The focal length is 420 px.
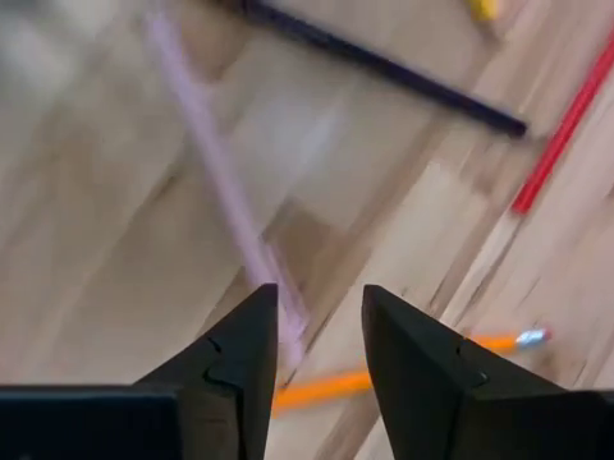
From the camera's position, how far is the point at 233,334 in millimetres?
76

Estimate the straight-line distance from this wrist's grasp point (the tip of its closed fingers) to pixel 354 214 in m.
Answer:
0.066

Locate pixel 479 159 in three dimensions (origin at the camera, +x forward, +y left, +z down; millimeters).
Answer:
(182, -74, -31)

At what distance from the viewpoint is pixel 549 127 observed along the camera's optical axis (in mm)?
190

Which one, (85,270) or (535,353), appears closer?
(85,270)

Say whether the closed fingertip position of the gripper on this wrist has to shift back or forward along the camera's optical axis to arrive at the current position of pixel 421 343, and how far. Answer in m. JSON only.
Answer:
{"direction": "back", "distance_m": 0.038}

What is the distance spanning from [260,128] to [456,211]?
9.0cm

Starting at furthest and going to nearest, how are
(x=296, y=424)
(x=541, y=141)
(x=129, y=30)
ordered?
(x=541, y=141) > (x=296, y=424) > (x=129, y=30)

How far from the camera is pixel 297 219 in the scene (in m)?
0.162

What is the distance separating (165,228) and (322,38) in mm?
93

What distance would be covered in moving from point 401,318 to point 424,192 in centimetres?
10.4

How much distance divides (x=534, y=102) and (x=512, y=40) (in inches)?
1.13

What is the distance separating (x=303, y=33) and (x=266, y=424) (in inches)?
5.33

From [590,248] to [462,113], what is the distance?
0.094 meters

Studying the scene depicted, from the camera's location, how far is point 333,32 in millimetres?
160

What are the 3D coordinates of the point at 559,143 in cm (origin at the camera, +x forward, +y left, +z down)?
(19.2, -11.4, -3.9)

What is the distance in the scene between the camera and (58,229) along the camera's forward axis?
5.50 inches

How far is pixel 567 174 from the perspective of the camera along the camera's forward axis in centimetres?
19.5

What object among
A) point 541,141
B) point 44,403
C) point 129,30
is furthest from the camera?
point 541,141

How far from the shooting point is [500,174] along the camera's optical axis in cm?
18.5

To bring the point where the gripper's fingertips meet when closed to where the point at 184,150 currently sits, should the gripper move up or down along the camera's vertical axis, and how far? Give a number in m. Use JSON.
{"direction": "up", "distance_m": 0.049}

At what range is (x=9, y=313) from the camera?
0.137 meters

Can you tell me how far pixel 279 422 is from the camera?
166 millimetres

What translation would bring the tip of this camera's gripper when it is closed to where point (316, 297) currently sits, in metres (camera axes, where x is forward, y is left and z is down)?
(0.057, 0.002, 0.007)

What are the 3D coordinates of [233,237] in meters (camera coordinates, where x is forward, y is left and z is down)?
(0.156, 0.028, 0.003)

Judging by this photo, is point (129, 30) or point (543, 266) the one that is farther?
point (543, 266)

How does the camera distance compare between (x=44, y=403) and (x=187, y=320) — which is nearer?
(x=44, y=403)
